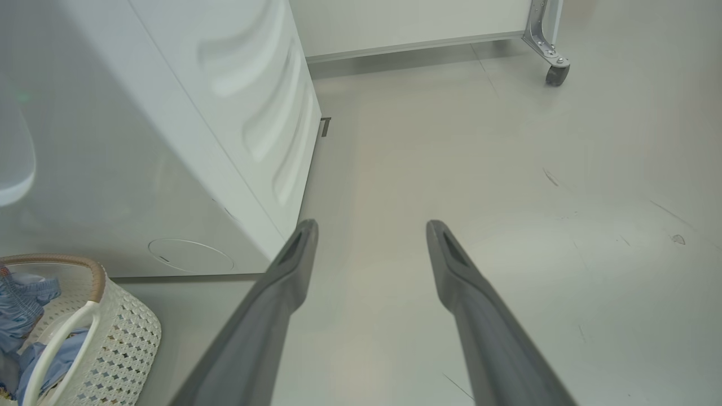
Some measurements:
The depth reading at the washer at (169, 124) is 9 inches.
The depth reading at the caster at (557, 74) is 28 inches.
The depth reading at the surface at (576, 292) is 15 inches.
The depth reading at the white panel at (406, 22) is 32 inches.
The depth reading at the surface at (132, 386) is 14 inches.
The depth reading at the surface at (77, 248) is 16 inches.
